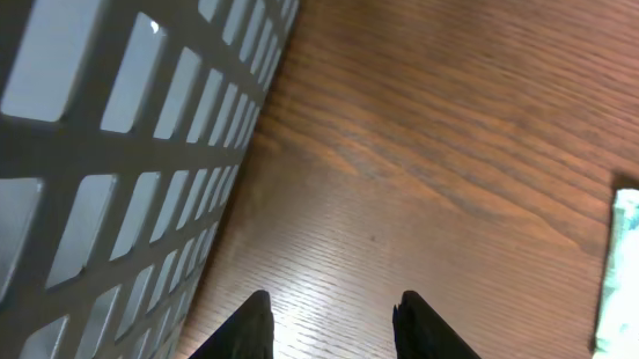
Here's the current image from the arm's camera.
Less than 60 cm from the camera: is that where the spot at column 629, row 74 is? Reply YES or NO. YES.
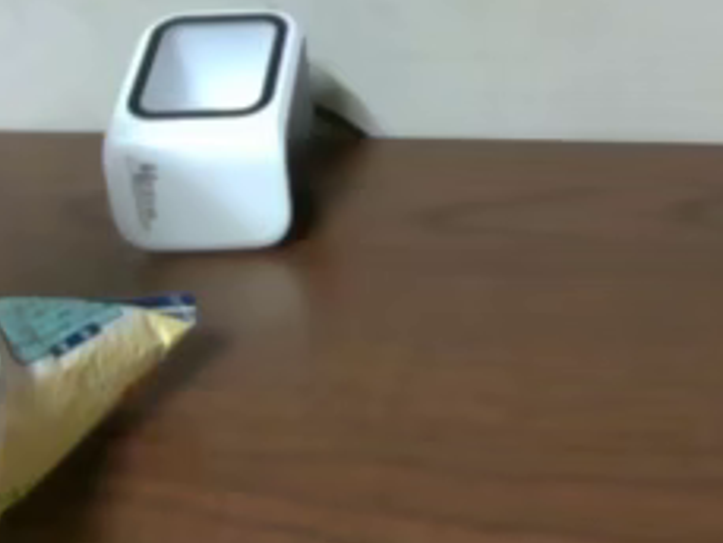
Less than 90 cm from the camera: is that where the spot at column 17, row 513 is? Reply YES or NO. YES.
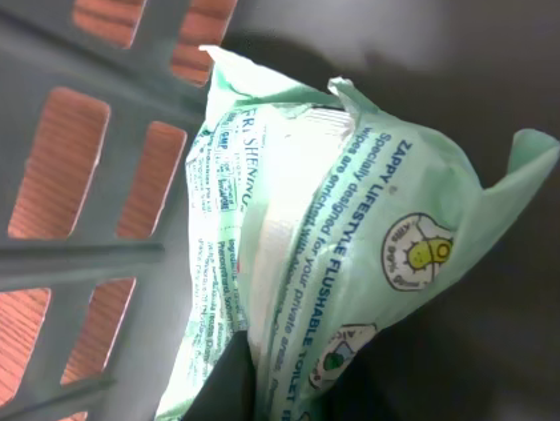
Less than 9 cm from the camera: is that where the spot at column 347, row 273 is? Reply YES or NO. YES.
